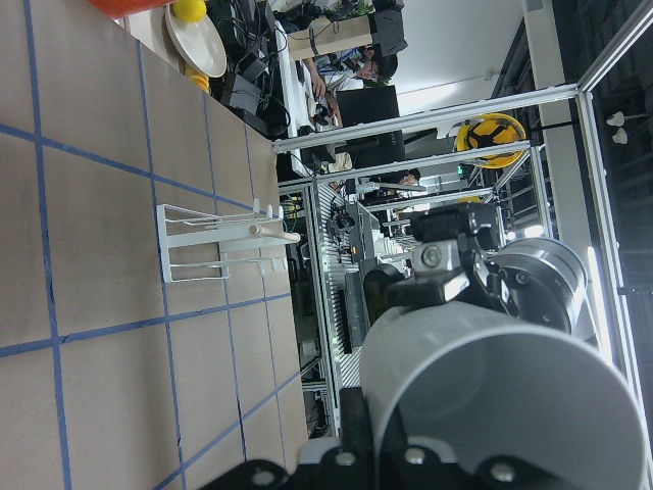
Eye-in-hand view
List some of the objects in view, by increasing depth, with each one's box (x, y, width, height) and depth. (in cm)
1. white rack: [157, 199, 143, 84], 83.0 cm
2. white plate: [165, 5, 62, 73], 124.6 cm

